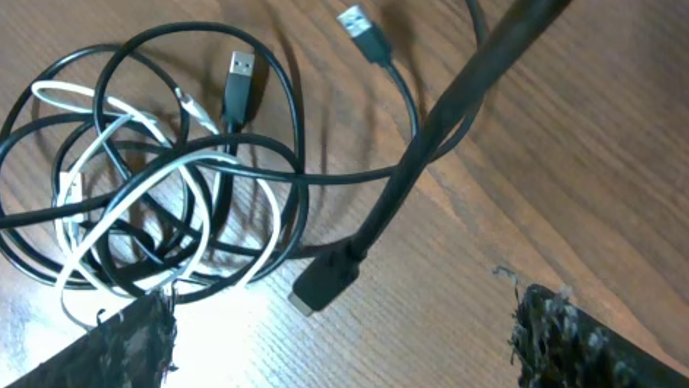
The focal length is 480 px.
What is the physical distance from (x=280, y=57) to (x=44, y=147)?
0.15 m

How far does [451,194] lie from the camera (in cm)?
26.8

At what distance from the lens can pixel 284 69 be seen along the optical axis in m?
0.27

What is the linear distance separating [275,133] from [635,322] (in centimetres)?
22.3

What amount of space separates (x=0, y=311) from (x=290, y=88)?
0.22 metres

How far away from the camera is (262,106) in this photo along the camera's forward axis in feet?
0.90

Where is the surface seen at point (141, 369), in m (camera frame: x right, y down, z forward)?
(-0.037, 0.032, 0.087)

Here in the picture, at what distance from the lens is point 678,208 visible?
0.856 feet

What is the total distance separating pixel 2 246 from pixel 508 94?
31.1 centimetres

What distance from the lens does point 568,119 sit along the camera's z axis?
10.39 inches

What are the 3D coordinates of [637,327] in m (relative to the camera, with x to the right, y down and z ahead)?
(0.157, 0.071, 0.263)

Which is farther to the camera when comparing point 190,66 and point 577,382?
point 190,66

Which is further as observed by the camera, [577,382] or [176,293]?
[176,293]

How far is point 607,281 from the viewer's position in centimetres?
26.4

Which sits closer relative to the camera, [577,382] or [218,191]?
[577,382]

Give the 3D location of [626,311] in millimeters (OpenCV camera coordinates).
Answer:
(152, 63, 263)

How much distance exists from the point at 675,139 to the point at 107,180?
32.4 centimetres

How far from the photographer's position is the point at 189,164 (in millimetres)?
259

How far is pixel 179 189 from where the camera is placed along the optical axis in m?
0.28

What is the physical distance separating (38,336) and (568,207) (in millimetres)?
317

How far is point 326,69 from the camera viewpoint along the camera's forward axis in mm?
271
